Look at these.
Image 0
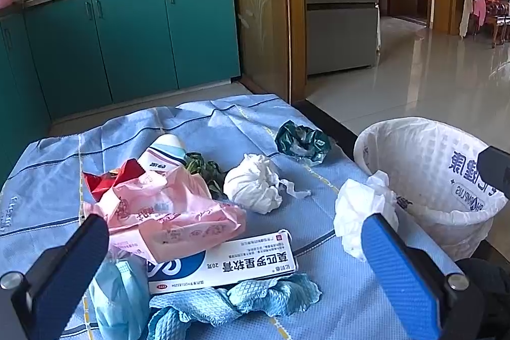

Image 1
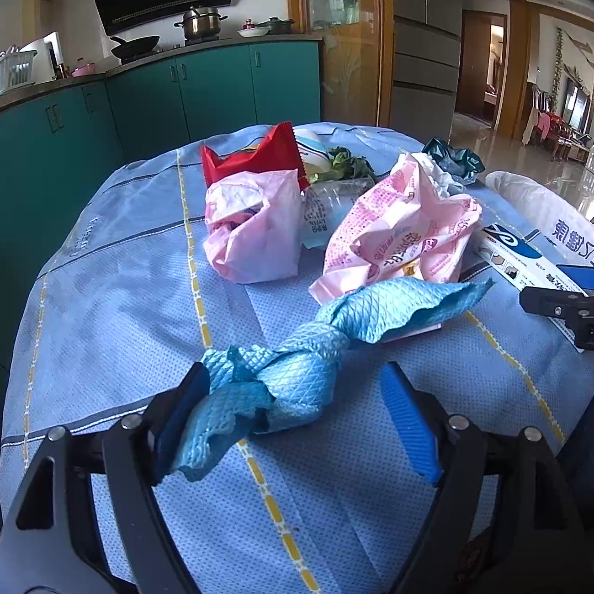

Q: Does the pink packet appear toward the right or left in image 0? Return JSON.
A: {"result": "left"}
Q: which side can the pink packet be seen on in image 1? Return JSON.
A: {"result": "right"}
